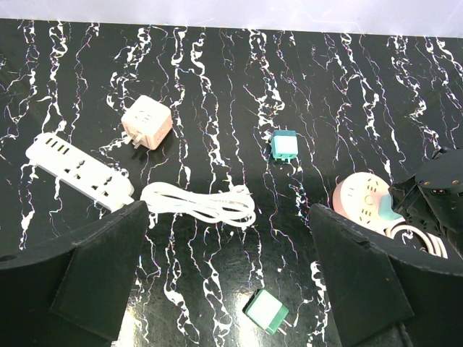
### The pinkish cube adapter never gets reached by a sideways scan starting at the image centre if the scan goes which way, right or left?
right

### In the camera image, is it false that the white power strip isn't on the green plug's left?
yes

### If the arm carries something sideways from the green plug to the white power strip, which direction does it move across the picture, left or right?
left

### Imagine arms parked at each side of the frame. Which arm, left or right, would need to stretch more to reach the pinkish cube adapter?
right

